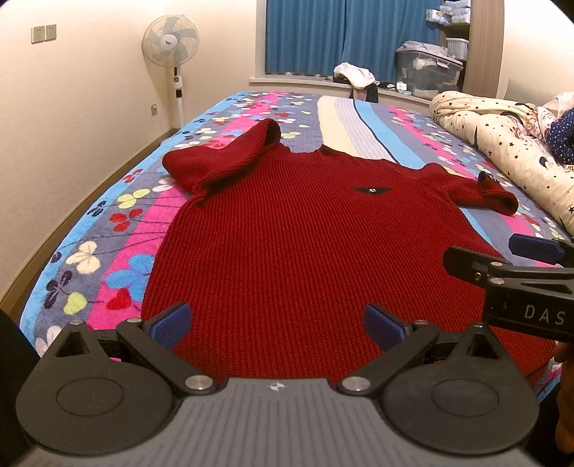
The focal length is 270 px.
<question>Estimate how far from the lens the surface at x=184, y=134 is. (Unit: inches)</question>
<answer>30.2 inches.</answer>
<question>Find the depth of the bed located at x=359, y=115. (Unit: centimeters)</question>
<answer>112.5 centimeters.</answer>
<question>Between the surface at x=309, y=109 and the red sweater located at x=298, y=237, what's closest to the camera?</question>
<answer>The red sweater located at x=298, y=237.</answer>
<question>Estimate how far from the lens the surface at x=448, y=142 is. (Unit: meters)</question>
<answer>0.976 meters.</answer>
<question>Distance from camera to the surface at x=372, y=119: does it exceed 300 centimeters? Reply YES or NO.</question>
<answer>NO.</answer>
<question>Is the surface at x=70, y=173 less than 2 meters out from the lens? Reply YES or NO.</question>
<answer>YES.</answer>
